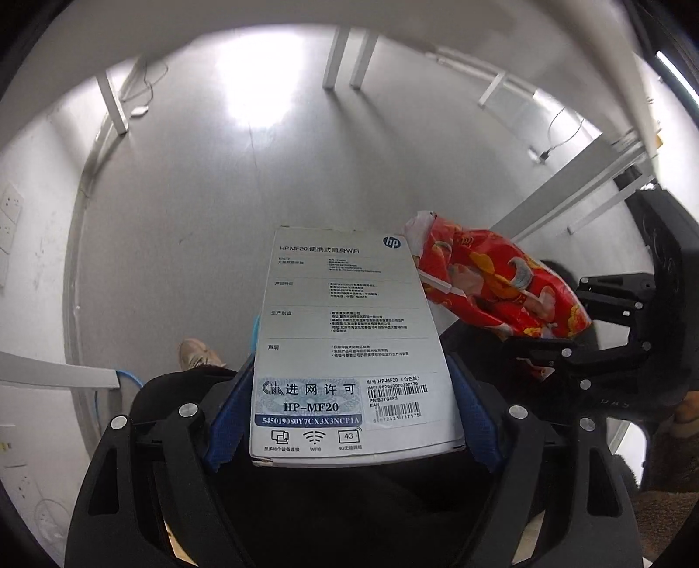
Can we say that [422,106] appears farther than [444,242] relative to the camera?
Yes

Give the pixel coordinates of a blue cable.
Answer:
[133, 377]

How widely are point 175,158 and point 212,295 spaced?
510 millimetres

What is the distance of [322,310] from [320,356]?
22 mm

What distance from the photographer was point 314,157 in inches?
29.98

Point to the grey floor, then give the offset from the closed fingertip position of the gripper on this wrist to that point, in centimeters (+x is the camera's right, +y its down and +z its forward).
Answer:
(262, 175), offset (-25.8, -36.9, 57.3)

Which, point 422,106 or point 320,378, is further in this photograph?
point 422,106

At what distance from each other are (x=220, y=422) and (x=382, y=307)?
81mm

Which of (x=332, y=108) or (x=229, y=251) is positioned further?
(x=332, y=108)

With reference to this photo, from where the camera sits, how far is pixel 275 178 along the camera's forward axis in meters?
0.709

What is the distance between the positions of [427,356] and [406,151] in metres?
0.944

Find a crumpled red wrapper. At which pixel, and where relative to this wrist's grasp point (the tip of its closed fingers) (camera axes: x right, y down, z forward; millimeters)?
[498,289], offset (84, -36, 7)

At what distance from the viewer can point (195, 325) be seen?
0.552 meters

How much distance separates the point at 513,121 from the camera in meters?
1.342

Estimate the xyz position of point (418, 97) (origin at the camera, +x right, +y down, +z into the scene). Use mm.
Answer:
(331, -954, 1059)

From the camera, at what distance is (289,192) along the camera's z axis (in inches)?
27.72

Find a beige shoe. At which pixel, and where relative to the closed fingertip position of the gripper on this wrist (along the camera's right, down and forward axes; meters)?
(199, 354), offset (-0.325, 0.102, 0.371)

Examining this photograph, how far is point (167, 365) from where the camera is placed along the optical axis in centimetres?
50.9

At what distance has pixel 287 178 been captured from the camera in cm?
71.6

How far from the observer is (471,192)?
88.9cm

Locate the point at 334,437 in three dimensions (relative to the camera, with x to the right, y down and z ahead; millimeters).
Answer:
(-6, 50, 82)
